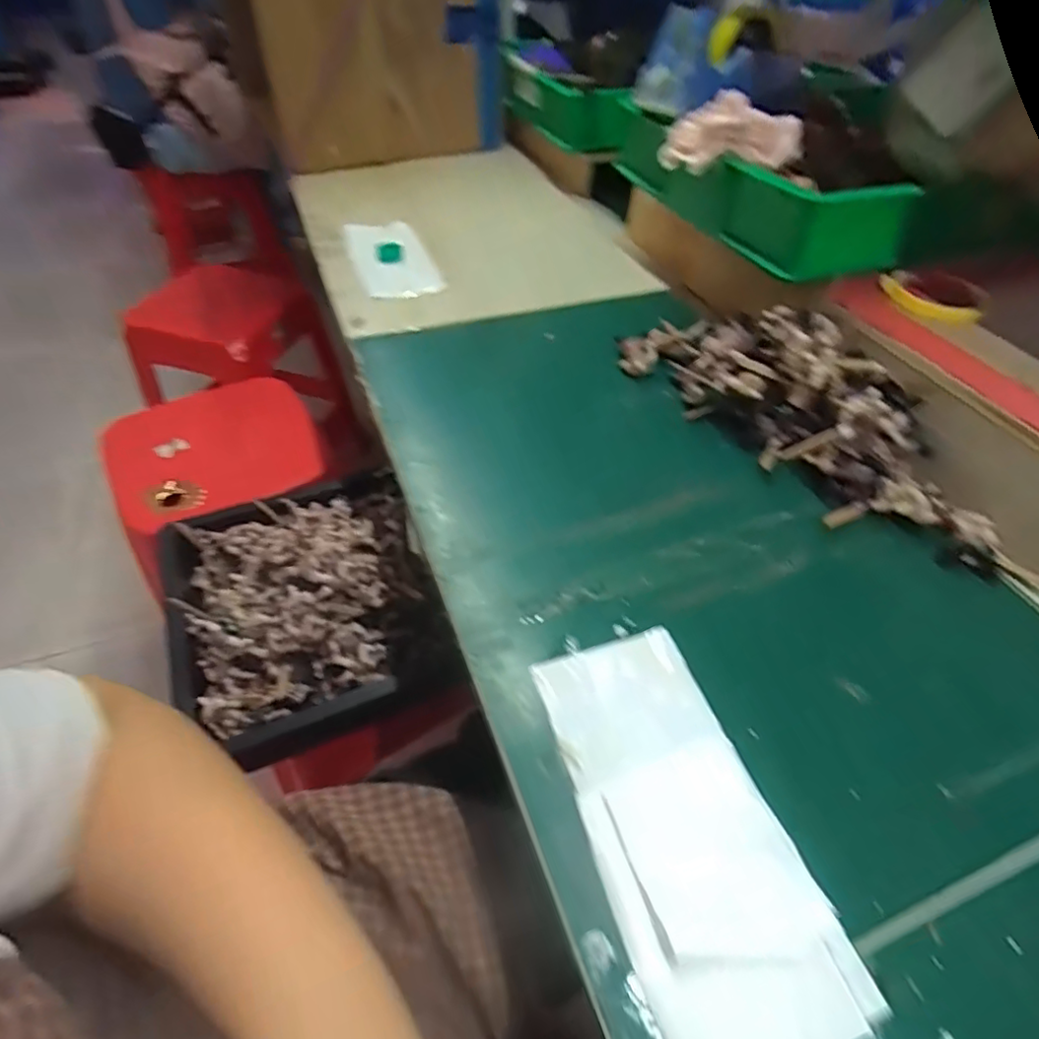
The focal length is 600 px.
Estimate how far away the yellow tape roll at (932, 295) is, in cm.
57.6
